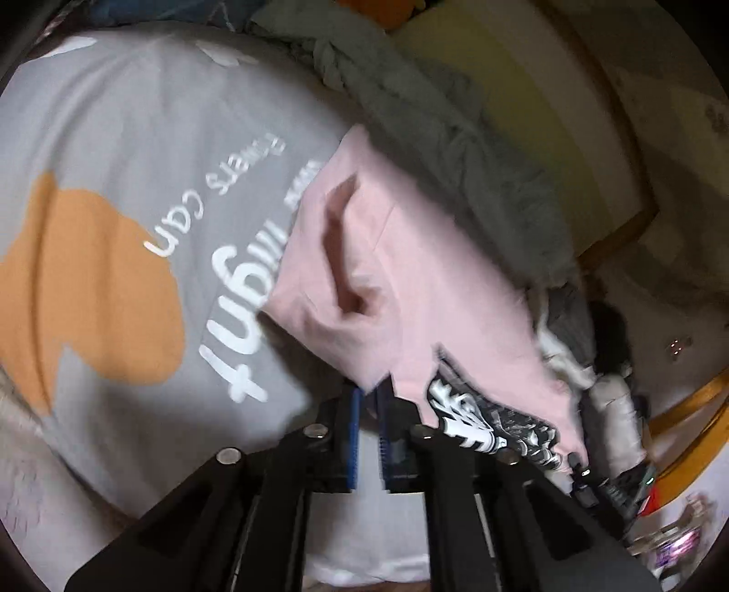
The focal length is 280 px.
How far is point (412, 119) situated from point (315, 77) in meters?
0.25

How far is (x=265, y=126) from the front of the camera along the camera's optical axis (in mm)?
184

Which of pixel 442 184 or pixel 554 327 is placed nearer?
pixel 554 327

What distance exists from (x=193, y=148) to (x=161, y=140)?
22mm

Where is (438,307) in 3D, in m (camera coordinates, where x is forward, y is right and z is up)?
(0.227, 0.064, -0.003)

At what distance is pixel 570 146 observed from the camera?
836mm

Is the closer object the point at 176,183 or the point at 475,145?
the point at 176,183

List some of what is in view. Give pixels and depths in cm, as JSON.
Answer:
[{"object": "pink shirt", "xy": [410, 283], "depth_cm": 20.6}]

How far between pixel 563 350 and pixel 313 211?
550 mm

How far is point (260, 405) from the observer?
0.10 meters

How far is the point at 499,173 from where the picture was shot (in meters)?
0.78

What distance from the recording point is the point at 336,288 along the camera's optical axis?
14.6 centimetres

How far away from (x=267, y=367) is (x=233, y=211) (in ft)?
0.26

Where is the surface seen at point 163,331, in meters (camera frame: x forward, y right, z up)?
(0.082, -0.071, -0.010)

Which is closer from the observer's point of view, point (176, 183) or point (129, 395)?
point (129, 395)

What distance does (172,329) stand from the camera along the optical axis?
3.34 inches

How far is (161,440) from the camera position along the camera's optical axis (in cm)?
6.6

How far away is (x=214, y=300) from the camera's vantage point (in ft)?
0.34
